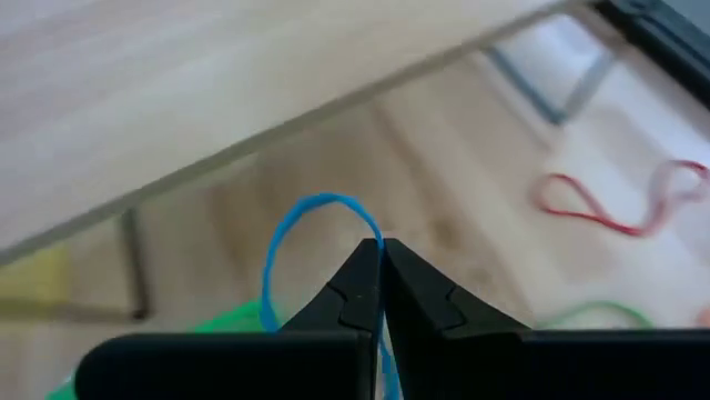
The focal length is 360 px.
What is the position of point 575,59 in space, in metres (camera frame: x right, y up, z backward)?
(0.202, 0.128, -0.326)

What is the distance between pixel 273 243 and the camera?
11.66 inches

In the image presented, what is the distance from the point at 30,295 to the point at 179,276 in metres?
0.13

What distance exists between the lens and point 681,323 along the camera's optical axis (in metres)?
0.24

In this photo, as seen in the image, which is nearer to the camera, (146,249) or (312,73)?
(312,73)

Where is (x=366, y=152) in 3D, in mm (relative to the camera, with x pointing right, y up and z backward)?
(11, 42, -318)

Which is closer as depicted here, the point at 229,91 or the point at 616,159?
the point at 229,91

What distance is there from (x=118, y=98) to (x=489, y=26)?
19.1cm

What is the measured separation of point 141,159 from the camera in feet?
0.55

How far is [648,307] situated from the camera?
242 millimetres

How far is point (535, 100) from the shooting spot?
0.32 metres

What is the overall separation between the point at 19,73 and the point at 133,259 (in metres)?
0.16

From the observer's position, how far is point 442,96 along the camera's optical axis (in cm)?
33.1

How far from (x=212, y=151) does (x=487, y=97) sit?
0.832 feet

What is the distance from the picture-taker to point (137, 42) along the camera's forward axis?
0.654 ft

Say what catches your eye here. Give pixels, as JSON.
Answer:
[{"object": "blue rubber band", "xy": [296, 240]}]

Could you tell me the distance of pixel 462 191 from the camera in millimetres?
292

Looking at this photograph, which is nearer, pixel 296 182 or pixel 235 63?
pixel 235 63
